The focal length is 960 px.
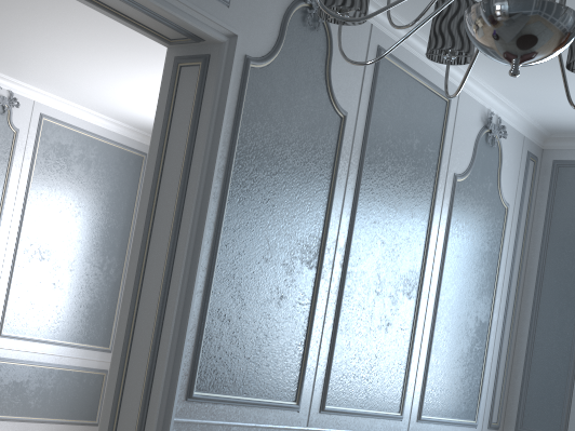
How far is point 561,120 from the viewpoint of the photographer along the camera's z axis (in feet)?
20.5

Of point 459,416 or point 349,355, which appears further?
point 459,416

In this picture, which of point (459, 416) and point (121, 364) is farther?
point (459, 416)

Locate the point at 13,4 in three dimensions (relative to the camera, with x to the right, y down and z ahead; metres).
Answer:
(-1.61, -1.24, 5.61)

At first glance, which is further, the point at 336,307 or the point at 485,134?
the point at 485,134

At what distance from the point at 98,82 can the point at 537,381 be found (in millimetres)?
3754

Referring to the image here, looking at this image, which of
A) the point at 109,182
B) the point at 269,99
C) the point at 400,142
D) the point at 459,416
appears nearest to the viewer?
the point at 269,99

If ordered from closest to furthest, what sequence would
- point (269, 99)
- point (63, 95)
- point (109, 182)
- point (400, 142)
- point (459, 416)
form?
point (269, 99)
point (400, 142)
point (459, 416)
point (63, 95)
point (109, 182)

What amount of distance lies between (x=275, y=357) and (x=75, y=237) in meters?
4.20

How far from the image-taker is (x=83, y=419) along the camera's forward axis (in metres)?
8.24

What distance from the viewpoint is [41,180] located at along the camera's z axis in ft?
25.4

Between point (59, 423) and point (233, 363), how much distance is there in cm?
449

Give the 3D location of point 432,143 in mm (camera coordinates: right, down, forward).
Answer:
(799, -398, 5396)

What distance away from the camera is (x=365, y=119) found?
481 cm

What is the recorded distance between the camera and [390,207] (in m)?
5.05

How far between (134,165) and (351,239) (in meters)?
4.28

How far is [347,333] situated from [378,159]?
90 cm

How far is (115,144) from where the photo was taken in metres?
8.39

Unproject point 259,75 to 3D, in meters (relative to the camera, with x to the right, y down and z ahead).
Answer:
(-0.12, -0.59, 4.09)

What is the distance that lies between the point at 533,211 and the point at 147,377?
3.70 meters

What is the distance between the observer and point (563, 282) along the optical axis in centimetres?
642

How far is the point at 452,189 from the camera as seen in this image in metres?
5.62

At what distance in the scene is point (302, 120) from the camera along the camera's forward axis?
4.36 meters
